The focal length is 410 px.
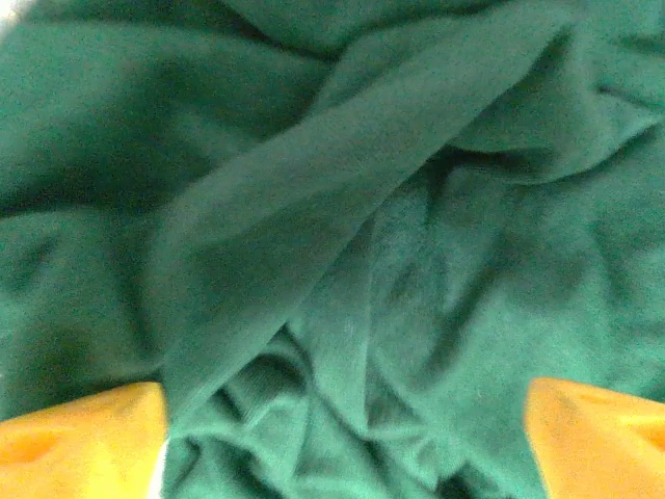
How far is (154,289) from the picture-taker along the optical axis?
0.282 ft

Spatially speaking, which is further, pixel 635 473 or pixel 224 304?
pixel 224 304

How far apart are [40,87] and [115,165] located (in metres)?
0.024

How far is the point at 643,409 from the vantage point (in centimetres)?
7.3

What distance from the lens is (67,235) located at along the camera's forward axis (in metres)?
0.084

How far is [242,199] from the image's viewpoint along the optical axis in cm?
8.4

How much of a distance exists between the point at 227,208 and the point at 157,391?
4.5 cm

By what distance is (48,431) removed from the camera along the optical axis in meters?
0.071

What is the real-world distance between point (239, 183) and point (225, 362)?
3.8cm

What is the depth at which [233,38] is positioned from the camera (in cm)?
10.1

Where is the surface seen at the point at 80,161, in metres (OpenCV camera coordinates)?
(-0.061, -0.021, 0.096)

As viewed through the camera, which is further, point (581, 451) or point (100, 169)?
point (100, 169)

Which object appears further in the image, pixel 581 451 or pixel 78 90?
pixel 78 90

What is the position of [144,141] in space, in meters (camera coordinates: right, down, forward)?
(-0.049, -0.028, 0.103)

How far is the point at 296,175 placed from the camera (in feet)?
0.273

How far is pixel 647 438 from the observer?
7.2 centimetres

